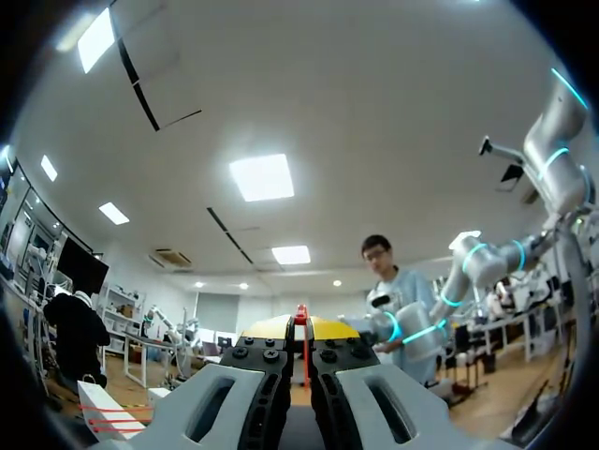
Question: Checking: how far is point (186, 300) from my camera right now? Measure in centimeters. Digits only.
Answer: 531.9

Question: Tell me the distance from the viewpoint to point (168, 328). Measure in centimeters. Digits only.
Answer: 209.1

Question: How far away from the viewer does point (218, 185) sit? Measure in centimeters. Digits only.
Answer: 209.2

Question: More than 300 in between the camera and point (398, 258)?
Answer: No.

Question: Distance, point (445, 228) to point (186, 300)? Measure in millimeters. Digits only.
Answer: 7137

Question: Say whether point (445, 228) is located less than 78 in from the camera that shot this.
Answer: No.

